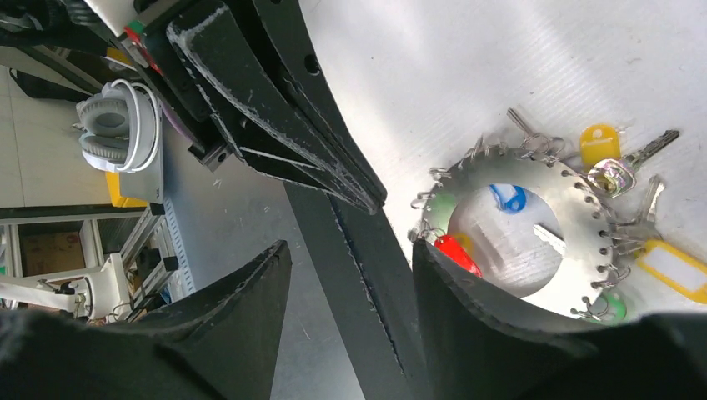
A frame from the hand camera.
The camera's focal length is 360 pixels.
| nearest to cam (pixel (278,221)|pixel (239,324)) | pixel (239,324) |
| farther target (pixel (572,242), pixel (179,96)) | pixel (572,242) |
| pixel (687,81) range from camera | 21.4 centimeters |
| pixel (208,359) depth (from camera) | 6.5 centimeters |
